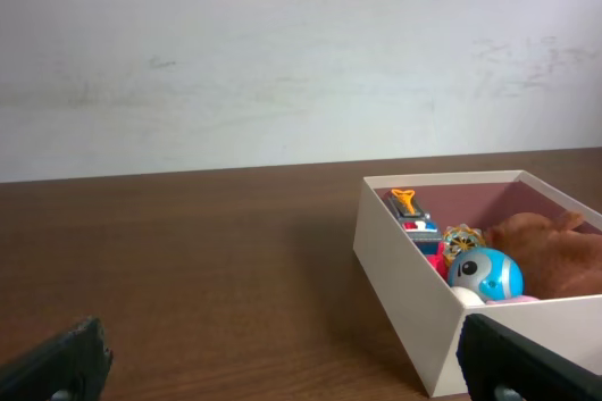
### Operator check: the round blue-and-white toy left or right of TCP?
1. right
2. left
1. right

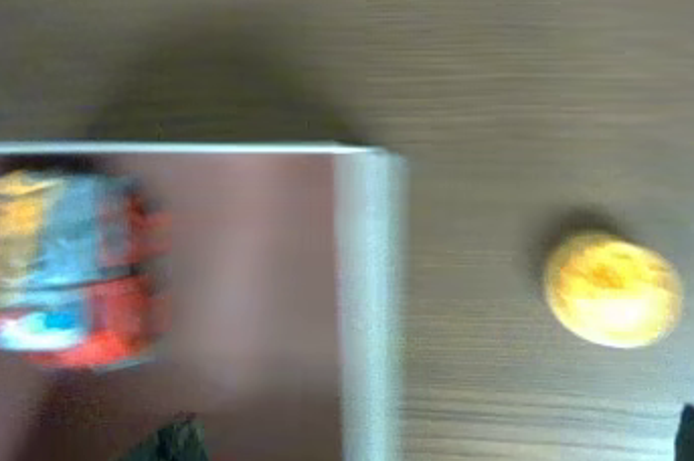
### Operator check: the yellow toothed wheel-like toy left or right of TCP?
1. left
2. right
2. right

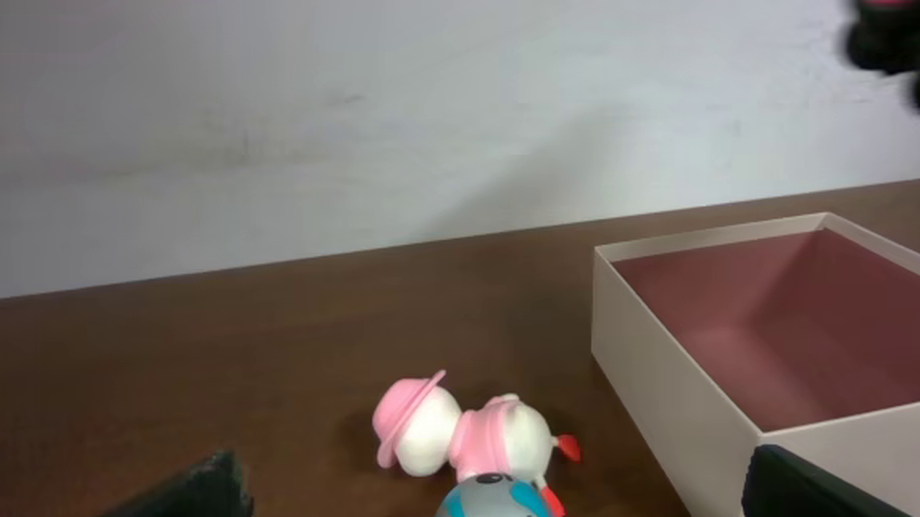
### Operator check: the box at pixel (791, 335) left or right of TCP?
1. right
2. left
1. right

